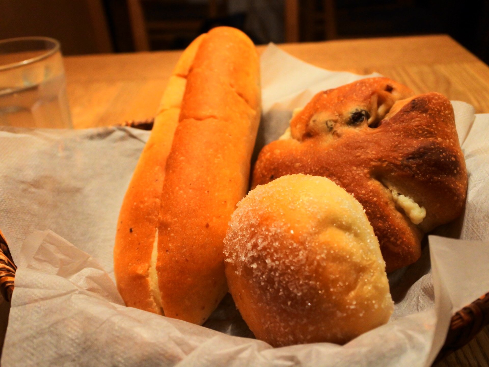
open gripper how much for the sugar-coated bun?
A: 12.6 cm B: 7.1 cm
B: 7.1 cm
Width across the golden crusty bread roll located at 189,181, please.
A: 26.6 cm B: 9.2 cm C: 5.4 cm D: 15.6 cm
C: 5.4 cm
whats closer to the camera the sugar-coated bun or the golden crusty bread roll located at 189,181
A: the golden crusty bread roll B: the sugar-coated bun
B: the sugar-coated bun
